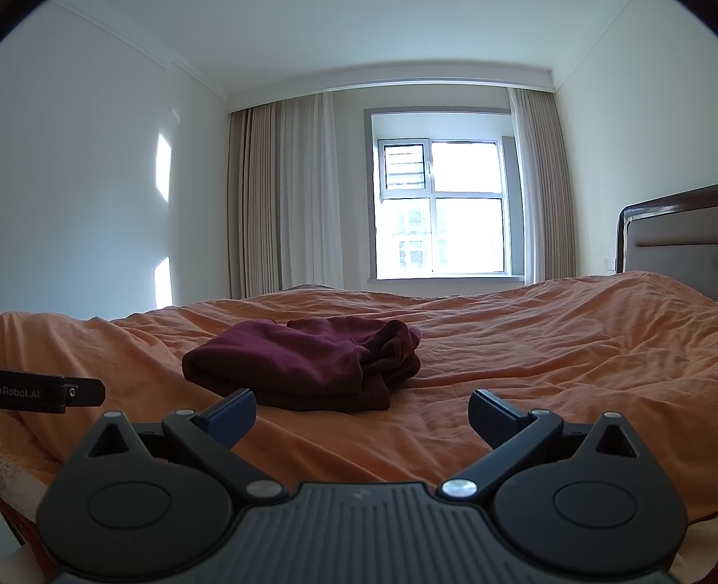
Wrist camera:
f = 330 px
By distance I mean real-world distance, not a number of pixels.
The distance separating pixel x=201, y=208 and pixel x=574, y=367 is roughly 2.91 m.
The direct distance between pixel x=341, y=422 and pixel x=329, y=214 works out to 2.84 m.
Looking at pixel x=494, y=299 and pixel x=316, y=212, the one further back is pixel x=316, y=212.
